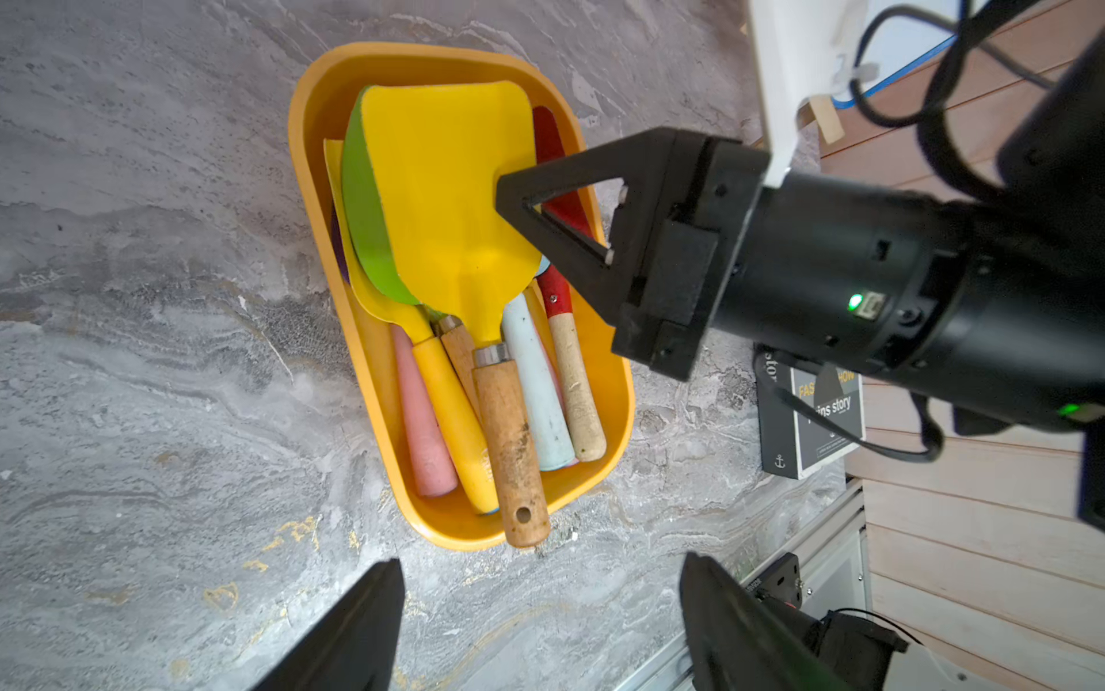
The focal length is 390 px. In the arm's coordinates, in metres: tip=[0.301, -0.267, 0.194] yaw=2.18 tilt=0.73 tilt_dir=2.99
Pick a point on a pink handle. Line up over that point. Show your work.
Pink handle: pixel (422, 431)
Spot straight below the gripper: (404, 456)
Gap right in the image ~ 0.008 m
Gap up in the image ~ 0.014 m
Image right, in the arm's axes = (cos(yaw), sin(yaw)) = (cos(2.18), sin(2.18)) = (-0.572, 0.820)
Image up, in the arm's axes = (-sin(yaw), cos(yaw)) = (-0.820, -0.572)
Move = gap right * image right + gap up * image up = 0.008 * (-0.572, 0.820) + 0.014 * (-0.820, -0.572) = (-0.016, -0.001) m
New position = tip + move = (0.301, -0.267) + (-0.016, -0.001) = (0.285, -0.268) m
Length of the move = sqrt((-0.016)**2 + (-0.001)**2) = 0.016 m
Lined up before moving (within 0.02 m)? 0.016 < 0.02, so yes
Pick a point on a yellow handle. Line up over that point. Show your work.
Yellow handle: pixel (455, 412)
Spot straight below the gripper: (404, 456)
Gap right in the image ~ 0.022 m
Gap up in the image ~ 0.025 m
Image right, in the arm's axes = (cos(yaw), sin(yaw)) = (cos(2.18), sin(2.18)) = (-0.572, 0.820)
Image up, in the arm's axes = (-sin(yaw), cos(yaw)) = (-0.820, -0.572)
Move = gap right * image right + gap up * image up = 0.022 * (-0.572, 0.820) + 0.025 * (-0.820, -0.572) = (-0.033, 0.004) m
New position = tip + move = (0.301, -0.267) + (-0.033, 0.004) = (0.268, -0.263) m
Length of the move = sqrt((-0.033)**2 + 0.004**2) = 0.033 m
Lined up before moving (within 0.02 m)? 0.033 >= 0.02, so no
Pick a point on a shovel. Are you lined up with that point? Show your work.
Shovel: pixel (478, 287)
Spot straight below the gripper: (404, 456)
Gap right in the image ~ 0.012 m
Gap up in the image ~ 0.080 m
Image right, in the arm's axes = (cos(yaw), sin(yaw)) = (cos(2.18), sin(2.18)) = (-0.572, 0.820)
Image up, in the arm's axes = (-sin(yaw), cos(yaw)) = (-0.820, -0.572)
Move = gap right * image right + gap up * image up = 0.012 * (-0.572, 0.820) + 0.080 * (-0.820, -0.572) = (-0.072, -0.036) m
New position = tip + move = (0.301, -0.267) + (-0.072, -0.036) = (0.229, -0.303) m
Length of the move = sqrt((-0.072)**2 + (-0.036)**2) = 0.080 m
Lined up (within 0.02 m)? 0.080 >= 0.02, so no
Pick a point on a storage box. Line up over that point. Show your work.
Storage box: pixel (445, 530)
Spot straight below the gripper: (404, 456)
Gap right in the image ~ 0.013 m
Gap up in the image ~ -0.031 m
Image right, in the arm's axes = (cos(yaw), sin(yaw)) = (cos(2.18), sin(2.18)) = (-0.572, 0.820)
Image up, in the arm's axes = (-sin(yaw), cos(yaw)) = (-0.820, -0.572)
Move = gap right * image right + gap up * image up = 0.013 * (-0.572, 0.820) + (-0.031) * (-0.820, -0.572) = (0.018, 0.028) m
New position = tip + move = (0.301, -0.267) + (0.018, 0.028) = (0.319, -0.239) m
Length of the move = sqrt(0.018**2 + 0.028**2) = 0.033 m
Lined up before moving (within 0.02 m)? 0.033 >= 0.02, so no
